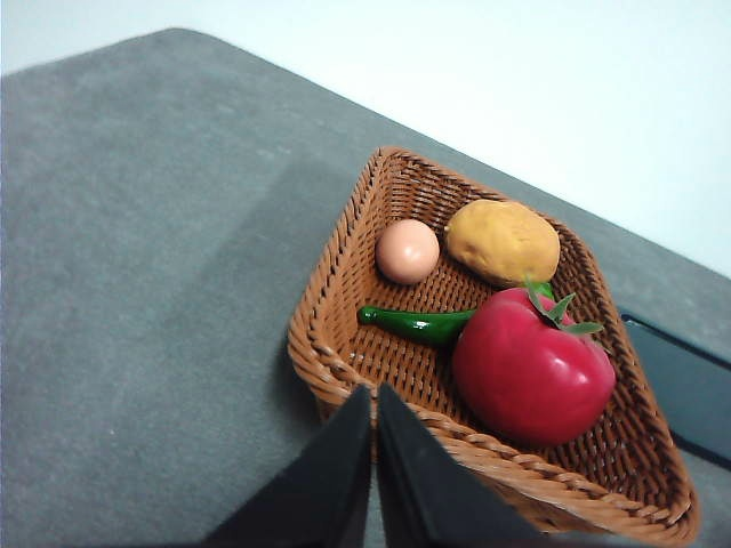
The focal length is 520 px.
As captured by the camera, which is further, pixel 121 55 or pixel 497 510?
pixel 121 55

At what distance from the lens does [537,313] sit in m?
0.270

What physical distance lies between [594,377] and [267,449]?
156 mm

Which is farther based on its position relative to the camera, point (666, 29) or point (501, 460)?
point (666, 29)

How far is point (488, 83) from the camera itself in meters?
0.678

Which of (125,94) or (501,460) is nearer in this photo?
(501,460)

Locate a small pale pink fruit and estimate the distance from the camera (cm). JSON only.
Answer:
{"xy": [408, 250], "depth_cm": 34.1}

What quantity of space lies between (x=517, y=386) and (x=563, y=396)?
2.1cm

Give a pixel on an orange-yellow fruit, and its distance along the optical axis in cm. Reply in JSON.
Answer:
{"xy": [503, 240], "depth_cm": 38.3}

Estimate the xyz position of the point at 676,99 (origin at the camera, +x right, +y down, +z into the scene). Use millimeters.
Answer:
(390, -226, 672)

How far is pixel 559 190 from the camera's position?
2.456 feet

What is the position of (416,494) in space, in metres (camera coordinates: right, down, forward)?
(0.006, 0.032, 0.077)

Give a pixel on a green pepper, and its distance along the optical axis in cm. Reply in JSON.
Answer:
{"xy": [416, 324], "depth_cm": 31.0}

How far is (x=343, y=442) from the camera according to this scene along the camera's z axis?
93 mm

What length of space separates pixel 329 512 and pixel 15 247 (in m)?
0.265

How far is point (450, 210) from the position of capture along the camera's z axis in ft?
1.458

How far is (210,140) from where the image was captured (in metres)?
0.445

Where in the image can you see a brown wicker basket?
(343,285)

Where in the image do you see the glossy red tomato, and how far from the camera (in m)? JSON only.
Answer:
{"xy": [531, 370], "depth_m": 0.249}

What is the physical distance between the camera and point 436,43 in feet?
2.158

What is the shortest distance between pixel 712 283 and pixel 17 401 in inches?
31.97

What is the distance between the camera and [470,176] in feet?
2.187
